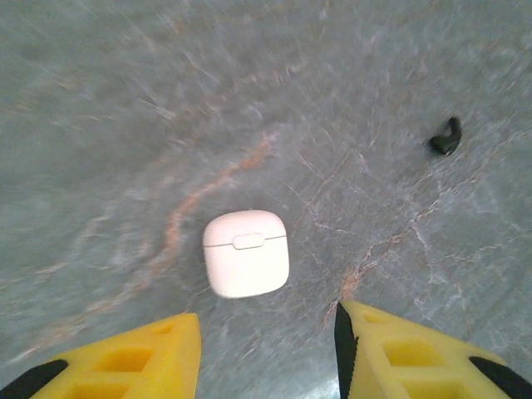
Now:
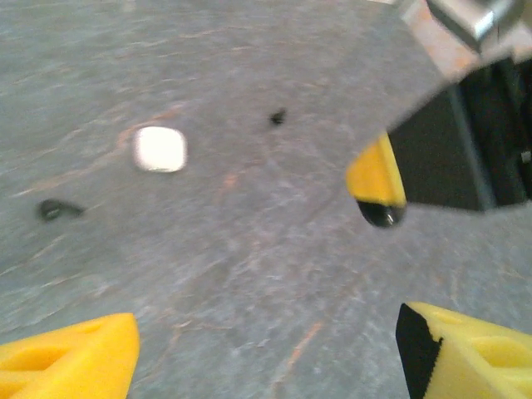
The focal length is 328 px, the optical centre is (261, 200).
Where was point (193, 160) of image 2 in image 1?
[293, 253]
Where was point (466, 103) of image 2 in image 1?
out of view
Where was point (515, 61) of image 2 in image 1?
moved
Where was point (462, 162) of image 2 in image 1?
out of view
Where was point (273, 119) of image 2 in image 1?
[433, 145]
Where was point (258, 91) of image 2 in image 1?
[414, 83]
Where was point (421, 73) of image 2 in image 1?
out of view
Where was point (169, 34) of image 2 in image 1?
out of view
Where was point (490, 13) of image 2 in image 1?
out of view
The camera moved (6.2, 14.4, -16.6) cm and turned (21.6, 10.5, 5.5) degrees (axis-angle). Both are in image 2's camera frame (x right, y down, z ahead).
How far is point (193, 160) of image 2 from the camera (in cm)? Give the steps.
Match in image 1: (293, 253)
Lens distortion: small
With the camera's turn undone = (293, 253) rotated by (-21.6, -10.5, -5.5) degrees = (245, 394)
Parallax in y = 394 - 160 = 234 px
Pixels from centre = 394 - 200 = 194 px
Depth = (focal length · move down - pixels from centre · move ahead) / parallax = (328 · 14.4 - 194 · (-16.6)) / 234 = (4723.2 - (-3220.4)) / 234 = 7943.6 / 234 = 33.9 cm
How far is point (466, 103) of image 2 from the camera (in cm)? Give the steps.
Match in image 1: out of view, so can't triangulate
Depth by eye ≈ 13.9 cm
